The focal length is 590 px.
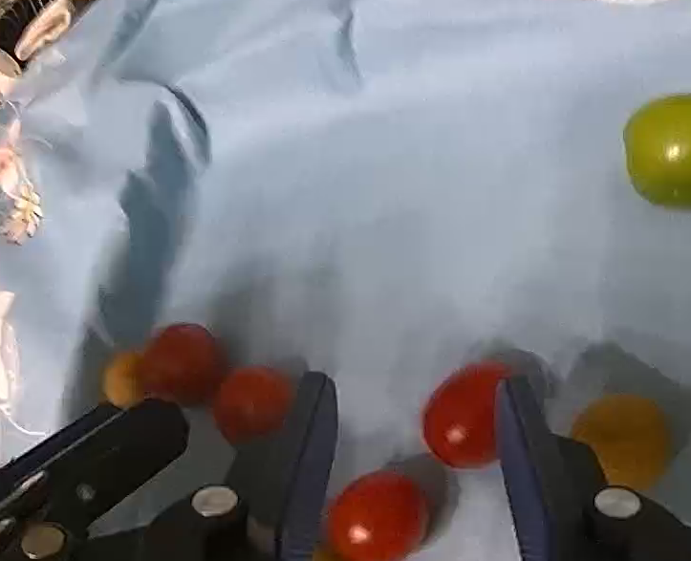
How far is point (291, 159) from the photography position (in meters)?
0.252

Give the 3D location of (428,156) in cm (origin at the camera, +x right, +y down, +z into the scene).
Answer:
(3.0, -4.6, 21.2)

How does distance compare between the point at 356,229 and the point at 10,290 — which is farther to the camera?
the point at 10,290

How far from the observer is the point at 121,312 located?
241 millimetres

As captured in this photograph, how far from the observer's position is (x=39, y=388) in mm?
280

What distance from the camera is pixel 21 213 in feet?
1.253

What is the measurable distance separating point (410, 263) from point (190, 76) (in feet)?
0.523

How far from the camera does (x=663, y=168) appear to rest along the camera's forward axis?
0.138m

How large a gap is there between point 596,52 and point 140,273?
0.207m

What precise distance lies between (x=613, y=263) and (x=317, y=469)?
0.109 m

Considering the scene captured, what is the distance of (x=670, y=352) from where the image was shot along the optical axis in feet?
0.455

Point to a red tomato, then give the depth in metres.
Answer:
[465,415], 0.144 metres

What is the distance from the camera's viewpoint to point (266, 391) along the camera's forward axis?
0.184m

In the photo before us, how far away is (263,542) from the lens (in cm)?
7.5

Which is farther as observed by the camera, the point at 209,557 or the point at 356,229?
the point at 356,229

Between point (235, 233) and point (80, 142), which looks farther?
point (80, 142)

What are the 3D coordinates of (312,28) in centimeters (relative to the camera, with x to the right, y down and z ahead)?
(-1.6, -10.7, 23.5)

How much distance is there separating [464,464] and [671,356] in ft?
0.204
